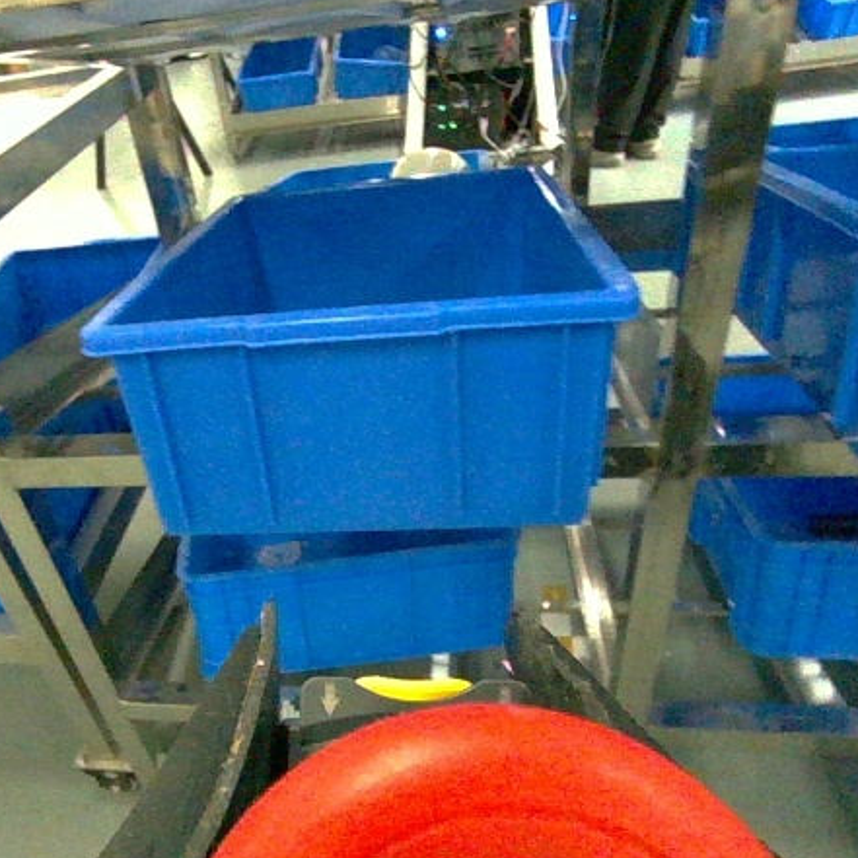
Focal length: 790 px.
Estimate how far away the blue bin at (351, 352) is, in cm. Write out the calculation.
Real size: about 31.8 cm
Endpoints: (118, 361), (612, 344)
Size in the image = sqrt((612 - 118)^2 + (361 - 344)^2) = 494 px
Depth = focal length * real size / size in the image = 790 * 31.8 / 494 = 50.9 cm
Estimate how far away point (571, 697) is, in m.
0.076
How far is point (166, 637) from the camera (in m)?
1.216
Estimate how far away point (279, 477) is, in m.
0.565
